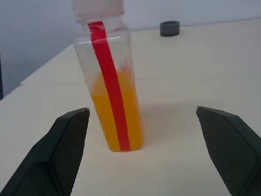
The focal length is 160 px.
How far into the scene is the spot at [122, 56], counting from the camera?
about 12.6 cm

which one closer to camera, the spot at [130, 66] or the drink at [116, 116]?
the spot at [130, 66]

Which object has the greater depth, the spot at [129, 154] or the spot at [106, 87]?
the spot at [129, 154]

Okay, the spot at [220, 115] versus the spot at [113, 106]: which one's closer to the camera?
the spot at [220, 115]

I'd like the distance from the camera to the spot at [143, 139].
about 18.3 cm

